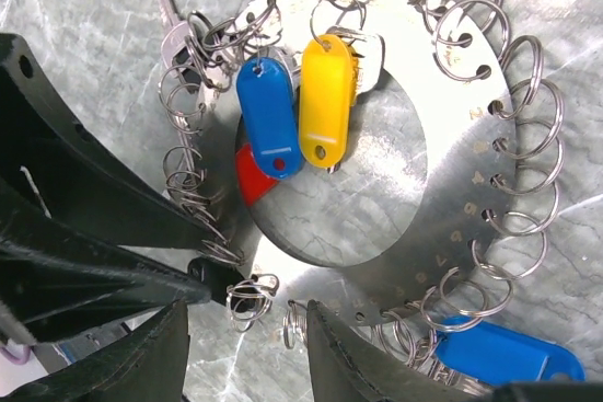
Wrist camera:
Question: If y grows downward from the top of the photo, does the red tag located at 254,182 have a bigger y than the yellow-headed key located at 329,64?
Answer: yes

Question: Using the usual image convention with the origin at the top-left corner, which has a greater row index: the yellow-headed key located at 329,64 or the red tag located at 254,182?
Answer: the red tag

